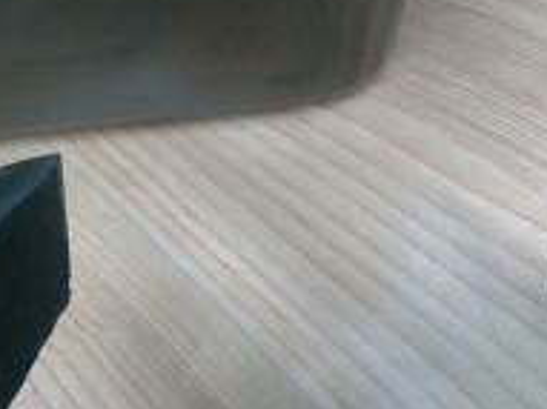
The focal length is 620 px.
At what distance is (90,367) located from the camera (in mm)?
139

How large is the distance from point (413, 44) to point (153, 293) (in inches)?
4.44

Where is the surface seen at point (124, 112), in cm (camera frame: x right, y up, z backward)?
(-4.2, 2.6, -17.2)

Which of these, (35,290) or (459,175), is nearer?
(35,290)

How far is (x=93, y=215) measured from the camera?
161 mm

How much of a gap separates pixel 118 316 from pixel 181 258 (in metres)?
0.02

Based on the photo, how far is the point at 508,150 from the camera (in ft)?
0.56

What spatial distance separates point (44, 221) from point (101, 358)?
2.45 inches

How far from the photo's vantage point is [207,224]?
15.9 cm

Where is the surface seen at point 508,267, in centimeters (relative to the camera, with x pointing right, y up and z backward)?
(5.5, -1.5, -15.1)

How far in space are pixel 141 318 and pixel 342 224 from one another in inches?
2.13

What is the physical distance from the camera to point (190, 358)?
0.14 meters

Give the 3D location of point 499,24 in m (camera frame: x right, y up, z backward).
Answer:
(0.073, 0.059, -0.200)

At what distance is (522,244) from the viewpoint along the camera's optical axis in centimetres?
15.4

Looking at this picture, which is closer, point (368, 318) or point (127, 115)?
point (368, 318)

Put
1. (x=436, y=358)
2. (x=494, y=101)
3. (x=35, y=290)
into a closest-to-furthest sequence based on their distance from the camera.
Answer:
(x=35, y=290) → (x=436, y=358) → (x=494, y=101)

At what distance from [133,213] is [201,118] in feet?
0.12

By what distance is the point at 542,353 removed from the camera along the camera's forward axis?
139 millimetres

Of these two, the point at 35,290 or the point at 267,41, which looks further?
the point at 267,41

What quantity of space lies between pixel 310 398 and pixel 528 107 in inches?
4.14

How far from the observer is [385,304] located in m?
0.15

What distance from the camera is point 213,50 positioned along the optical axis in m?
0.15

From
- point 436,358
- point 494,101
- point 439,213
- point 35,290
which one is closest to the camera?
point 35,290
